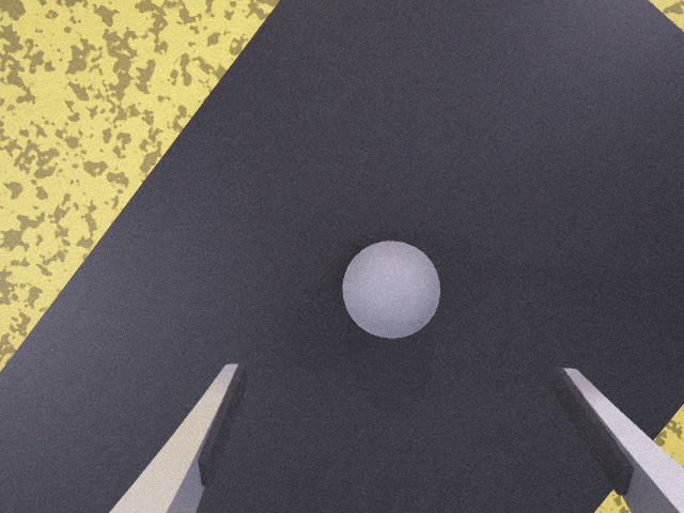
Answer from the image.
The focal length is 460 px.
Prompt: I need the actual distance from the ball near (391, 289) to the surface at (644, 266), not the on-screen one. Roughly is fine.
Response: about 5 inches

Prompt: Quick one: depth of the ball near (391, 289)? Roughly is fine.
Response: about 7 inches

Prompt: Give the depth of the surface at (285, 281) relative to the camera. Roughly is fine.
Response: about 8 inches

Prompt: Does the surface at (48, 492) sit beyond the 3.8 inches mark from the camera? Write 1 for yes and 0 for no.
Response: 1

